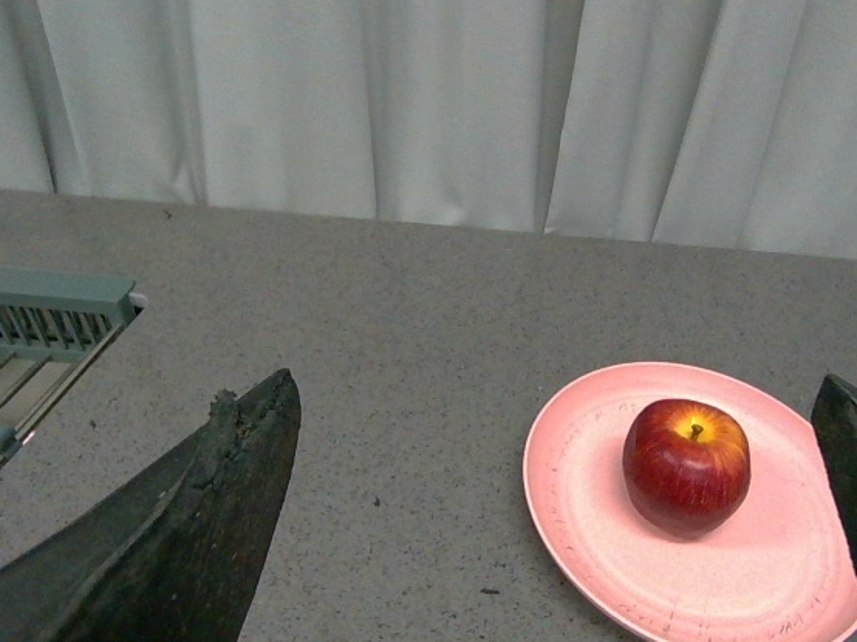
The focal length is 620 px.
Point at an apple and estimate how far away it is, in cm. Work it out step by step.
Position in the image: (687, 463)
Edge pixels: (687, 399), (687, 536)
Span in pixels = 536 - 399 = 137 px
Real span ≈ 8.1 cm
Depth = focal length * real span / span in pixels = 620 * 8.1 / 137 = 36.7 cm
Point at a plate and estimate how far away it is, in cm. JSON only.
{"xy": [588, 503], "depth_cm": 40.7}
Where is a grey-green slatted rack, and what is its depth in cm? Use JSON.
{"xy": [56, 325], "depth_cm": 60.3}
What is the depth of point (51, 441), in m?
0.439
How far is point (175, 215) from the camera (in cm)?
71.4
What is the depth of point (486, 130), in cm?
66.4
